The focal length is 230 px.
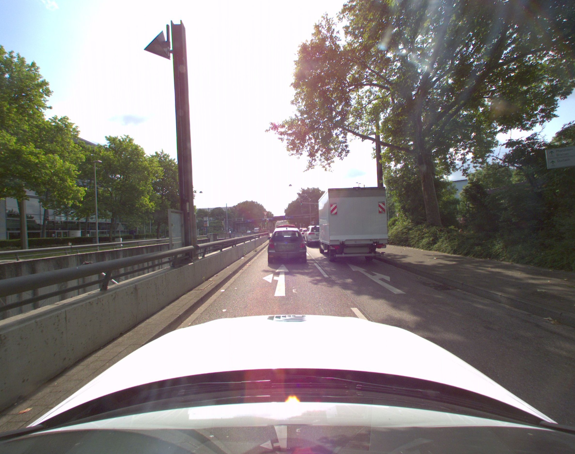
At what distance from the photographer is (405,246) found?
1449 centimetres

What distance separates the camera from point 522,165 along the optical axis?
352 inches

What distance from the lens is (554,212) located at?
24.5 ft

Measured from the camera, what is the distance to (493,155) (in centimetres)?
945

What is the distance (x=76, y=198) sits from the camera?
19605mm

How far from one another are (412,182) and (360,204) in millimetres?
8059

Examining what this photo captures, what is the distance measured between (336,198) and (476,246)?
18.8 feet

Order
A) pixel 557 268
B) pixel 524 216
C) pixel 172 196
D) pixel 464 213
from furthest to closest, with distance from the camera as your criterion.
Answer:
pixel 172 196 → pixel 464 213 → pixel 524 216 → pixel 557 268

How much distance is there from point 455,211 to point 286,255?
1141 centimetres

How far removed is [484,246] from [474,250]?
349mm

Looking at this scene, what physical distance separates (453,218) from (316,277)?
1187 centimetres

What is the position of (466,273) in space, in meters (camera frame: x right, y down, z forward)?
(4.95, 1.27, 6.59)

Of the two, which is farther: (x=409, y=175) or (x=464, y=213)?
(x=409, y=175)

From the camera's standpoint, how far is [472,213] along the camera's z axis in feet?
34.9

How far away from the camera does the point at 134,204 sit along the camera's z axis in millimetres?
32178

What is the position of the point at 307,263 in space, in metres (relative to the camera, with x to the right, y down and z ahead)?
(0.85, 1.55, 10.05)

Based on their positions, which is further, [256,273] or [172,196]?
[172,196]

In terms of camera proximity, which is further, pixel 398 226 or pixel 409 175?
pixel 409 175

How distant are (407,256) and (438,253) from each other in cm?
142

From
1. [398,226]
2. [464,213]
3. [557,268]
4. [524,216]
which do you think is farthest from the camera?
[398,226]

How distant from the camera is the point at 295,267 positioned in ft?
30.3

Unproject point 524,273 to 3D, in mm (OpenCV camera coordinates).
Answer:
(6134, 1199, 6202)

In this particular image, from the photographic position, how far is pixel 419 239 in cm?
1338
